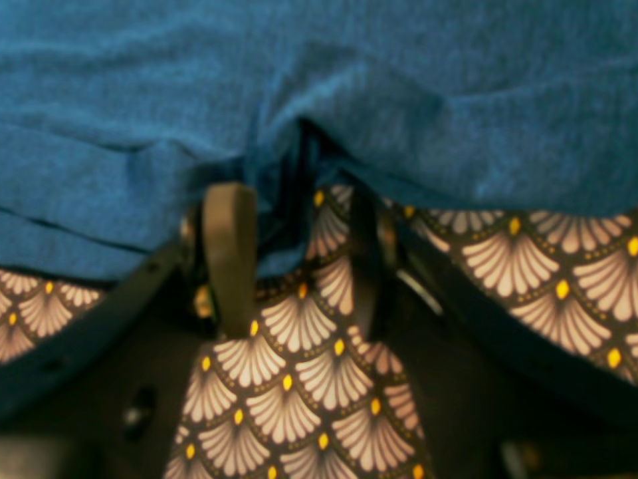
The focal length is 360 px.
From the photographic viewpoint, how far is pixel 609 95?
0.12 metres

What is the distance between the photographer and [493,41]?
142 millimetres

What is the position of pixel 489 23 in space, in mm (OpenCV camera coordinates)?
(65, -83, 143)

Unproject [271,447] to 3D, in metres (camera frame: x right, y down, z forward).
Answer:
(-0.021, 0.090, 0.155)

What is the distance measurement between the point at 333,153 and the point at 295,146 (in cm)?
1.3

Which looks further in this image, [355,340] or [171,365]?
[355,340]

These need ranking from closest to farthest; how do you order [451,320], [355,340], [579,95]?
[451,320] < [579,95] < [355,340]

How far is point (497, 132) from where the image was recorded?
11.3 cm

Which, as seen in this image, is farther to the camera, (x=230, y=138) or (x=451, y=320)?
(x=230, y=138)

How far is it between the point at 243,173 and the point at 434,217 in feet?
0.25

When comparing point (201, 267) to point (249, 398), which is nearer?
point (201, 267)

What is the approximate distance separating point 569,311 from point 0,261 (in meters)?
0.26

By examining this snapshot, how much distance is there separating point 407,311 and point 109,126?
0.551ft

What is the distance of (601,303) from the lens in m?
0.14

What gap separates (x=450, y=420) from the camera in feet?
0.24

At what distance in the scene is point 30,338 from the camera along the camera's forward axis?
0.18 metres

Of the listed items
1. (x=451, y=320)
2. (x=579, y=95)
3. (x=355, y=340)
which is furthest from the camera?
(x=355, y=340)

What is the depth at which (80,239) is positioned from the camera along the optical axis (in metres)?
0.16

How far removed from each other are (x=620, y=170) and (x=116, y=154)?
0.649ft

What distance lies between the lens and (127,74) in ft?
0.57

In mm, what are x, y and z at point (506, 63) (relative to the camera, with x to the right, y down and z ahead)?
(71, -66, 141)

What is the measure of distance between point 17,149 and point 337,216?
6.39 inches

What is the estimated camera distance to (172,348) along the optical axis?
0.08 m
